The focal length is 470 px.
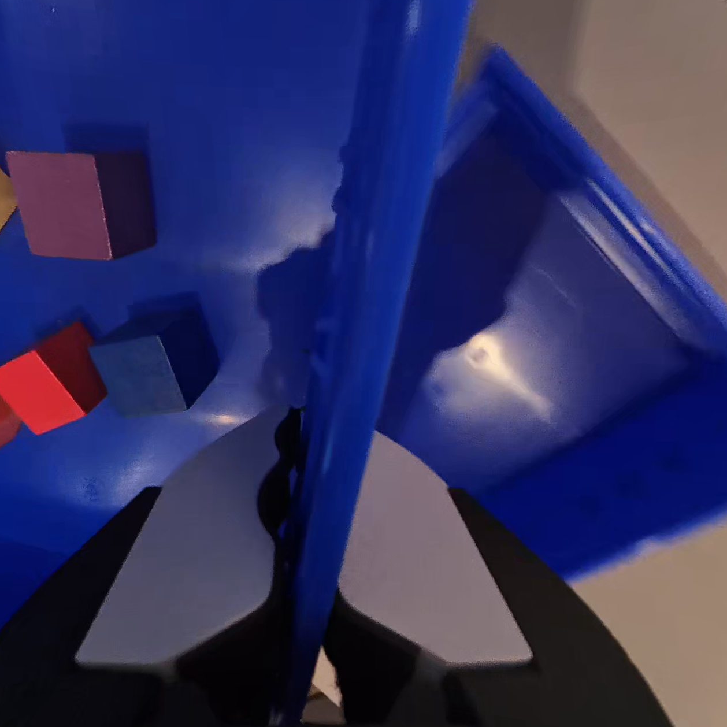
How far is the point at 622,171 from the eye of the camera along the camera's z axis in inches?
11.26

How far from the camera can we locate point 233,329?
148 mm

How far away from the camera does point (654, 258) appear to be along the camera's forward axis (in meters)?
0.23

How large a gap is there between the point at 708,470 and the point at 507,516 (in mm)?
118

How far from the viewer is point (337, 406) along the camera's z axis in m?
0.06

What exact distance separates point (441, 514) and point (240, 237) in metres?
0.10

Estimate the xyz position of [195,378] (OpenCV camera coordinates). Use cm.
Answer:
(-5.4, 0.5, 14.4)

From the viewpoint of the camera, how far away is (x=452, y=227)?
0.31 metres

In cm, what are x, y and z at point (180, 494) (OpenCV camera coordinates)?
(-3.7, 2.7, 8.8)

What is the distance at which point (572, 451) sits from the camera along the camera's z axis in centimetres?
33.3

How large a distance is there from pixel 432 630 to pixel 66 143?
0.15m

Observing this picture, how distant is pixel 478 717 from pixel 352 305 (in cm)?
5.3

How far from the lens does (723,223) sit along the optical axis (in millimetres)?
282

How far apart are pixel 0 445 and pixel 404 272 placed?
0.19m

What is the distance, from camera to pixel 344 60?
0.12 metres

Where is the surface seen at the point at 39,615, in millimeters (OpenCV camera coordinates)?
(-49, 38, 60)

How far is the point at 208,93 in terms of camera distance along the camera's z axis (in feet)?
0.42
